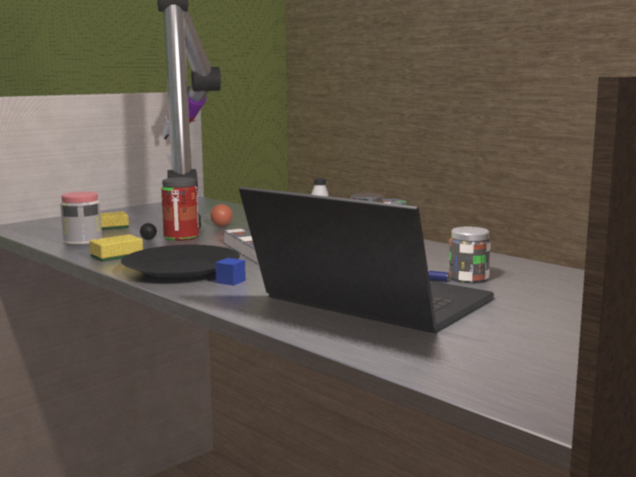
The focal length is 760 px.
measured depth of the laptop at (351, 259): 1.18 meters
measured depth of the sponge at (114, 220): 1.93 meters
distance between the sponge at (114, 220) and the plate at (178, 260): 0.41 meters
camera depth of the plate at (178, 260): 1.60 meters
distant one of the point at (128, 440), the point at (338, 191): the point at (338, 191)
